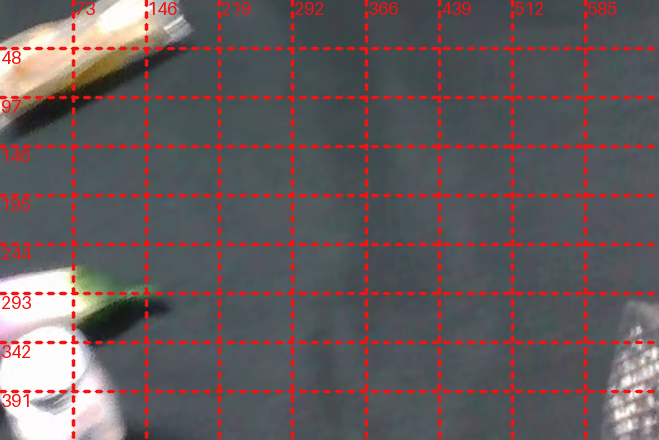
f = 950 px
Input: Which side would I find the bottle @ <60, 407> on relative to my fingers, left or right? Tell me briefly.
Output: Left!
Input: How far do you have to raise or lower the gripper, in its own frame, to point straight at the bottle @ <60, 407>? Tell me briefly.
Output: 16.7 centimeters down.
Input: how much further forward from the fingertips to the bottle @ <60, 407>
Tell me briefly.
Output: 20.5 centimeters in the pointing direction.
